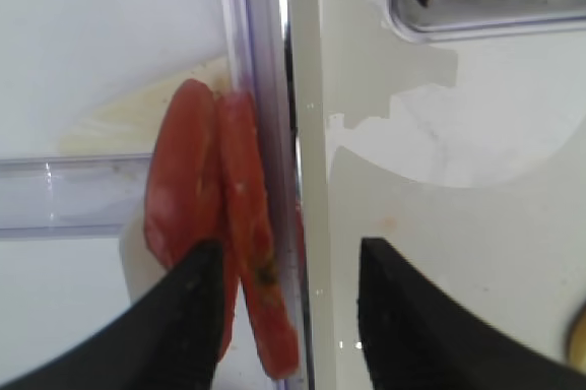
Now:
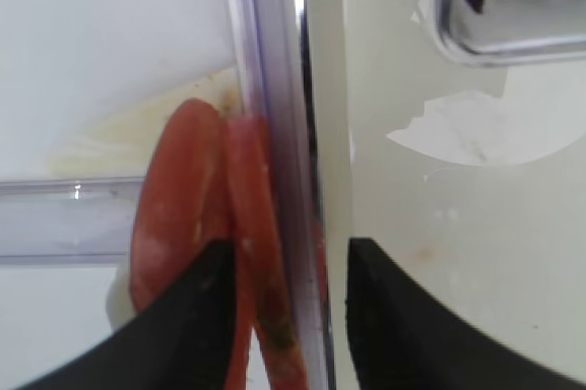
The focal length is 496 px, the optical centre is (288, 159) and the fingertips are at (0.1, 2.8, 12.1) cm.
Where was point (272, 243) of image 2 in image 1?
[260, 190]
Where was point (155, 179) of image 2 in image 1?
[163, 143]
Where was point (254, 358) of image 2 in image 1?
[239, 311]
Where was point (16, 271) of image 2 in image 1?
[19, 244]
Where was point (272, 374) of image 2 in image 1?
[255, 313]
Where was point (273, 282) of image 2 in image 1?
[261, 221]
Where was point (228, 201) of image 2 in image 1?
[220, 168]
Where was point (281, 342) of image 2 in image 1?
[265, 278]
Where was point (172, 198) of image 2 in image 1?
[177, 157]
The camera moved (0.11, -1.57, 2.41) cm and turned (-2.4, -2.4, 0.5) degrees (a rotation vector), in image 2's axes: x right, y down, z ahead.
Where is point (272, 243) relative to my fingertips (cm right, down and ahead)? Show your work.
Match in image 1: (260, 190)
Lens distortion: small
With the camera's turn undone = (260, 190) rotated by (2.4, 2.4, -0.5) degrees = (281, 169)
Shift in y = 169 - 243 = -74 px
Pixels from centre = 169 - 159 = 10 px
Depth = (focal length * move down - pixels from centre * move ahead) / shift = (496 * (-1.57) - 10 * 2.41) / (-74) = (-778.72 - 24.1) / (-74) = -802.82 / (-74) = 10.8 cm
Right of the camera = (x - centre x) * depth / focal length = (272 - 288) * 10.8 / 496 = -0.3 cm
Down from the camera = (y - centre y) * depth / focal length = (243 - 159) * 10.8 / 496 = 1.8 cm
From the fingertips = (right, down, depth) - fingertips = (-0.3, 1.8, 10.8) - (0.1, 2.8, 12.1) = (-0.4, -1.0, -1.3) cm
Would closing now pinch that exact spot? maybe
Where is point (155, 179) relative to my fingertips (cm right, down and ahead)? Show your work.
Match in image 1: (163, 143)
Lens distortion: small
With the camera's turn undone = (163, 143) rotated by (2.4, 2.4, -0.5) degrees = (184, 123)
Shift in y = 123 - 179 = -56 px
Pixels from centre = 123 - 159 = -36 px
Depth = (focal length * move down - pixels from centre * move ahead) / shift = (496 * (-1.57) - (-36) * 2.41) / (-56) = (-778.72 - (-86.76)) / (-56) = -691.96 / (-56) = 12.4 cm
Right of the camera = (x - centre x) * depth / focal length = (155 - 288) * 12.4 / 496 = -3.3 cm
Down from the camera = (y - centre y) * depth / focal length = (179 - 159) * 12.4 / 496 = 0.5 cm
From the fingertips = (right, down, depth) - fingertips = (-3.3, 0.5, 12.4) - (0.1, 2.8, 12.1) = (-3.4, -2.3, 0.3) cm
Would closing now pinch that exact spot? no
